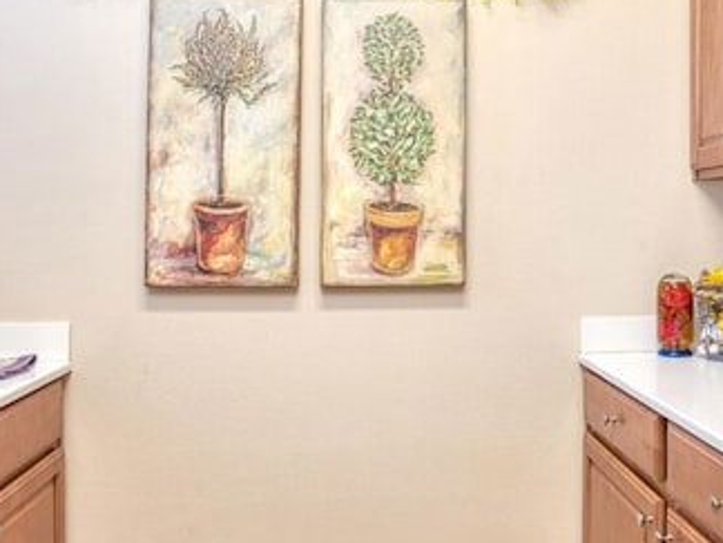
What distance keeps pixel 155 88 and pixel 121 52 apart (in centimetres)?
15

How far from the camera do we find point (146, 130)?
207 centimetres

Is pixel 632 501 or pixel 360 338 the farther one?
pixel 360 338

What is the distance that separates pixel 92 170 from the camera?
2108 millimetres

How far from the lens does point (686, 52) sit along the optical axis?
6.55 feet

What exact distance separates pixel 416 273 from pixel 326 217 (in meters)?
0.30

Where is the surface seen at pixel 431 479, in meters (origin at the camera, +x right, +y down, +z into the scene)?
(0.22, 0.61, 2.11)

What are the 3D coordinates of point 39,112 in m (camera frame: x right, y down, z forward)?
(-0.88, -0.45, 2.11)

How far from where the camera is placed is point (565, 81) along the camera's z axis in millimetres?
2025

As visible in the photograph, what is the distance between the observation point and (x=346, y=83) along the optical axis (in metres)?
2.02

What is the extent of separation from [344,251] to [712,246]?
112 cm

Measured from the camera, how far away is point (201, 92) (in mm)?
2035

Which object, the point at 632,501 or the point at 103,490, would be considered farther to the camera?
the point at 103,490

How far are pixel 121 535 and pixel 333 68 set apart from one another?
1.43 meters

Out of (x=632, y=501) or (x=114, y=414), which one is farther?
(x=114, y=414)

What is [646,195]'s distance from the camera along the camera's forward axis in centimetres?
203

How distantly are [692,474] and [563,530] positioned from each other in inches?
33.9

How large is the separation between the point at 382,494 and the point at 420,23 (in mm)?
1373

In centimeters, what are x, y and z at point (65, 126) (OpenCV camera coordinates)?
(-81, -41, 211)

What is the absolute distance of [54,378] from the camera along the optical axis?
80.8 inches

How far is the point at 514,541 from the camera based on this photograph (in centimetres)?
212
